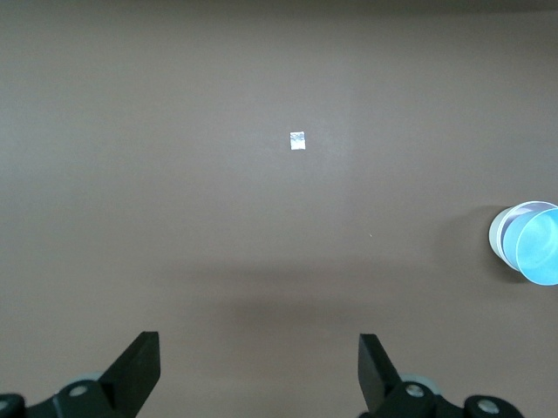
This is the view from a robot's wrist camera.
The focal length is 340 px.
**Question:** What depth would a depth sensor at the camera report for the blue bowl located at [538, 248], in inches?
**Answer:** 22.3

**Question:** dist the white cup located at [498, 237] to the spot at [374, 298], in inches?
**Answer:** 9.0

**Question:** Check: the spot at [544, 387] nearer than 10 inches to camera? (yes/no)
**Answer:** no

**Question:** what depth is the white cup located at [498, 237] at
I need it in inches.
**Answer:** 21.9

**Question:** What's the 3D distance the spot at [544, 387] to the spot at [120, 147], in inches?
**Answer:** 34.2

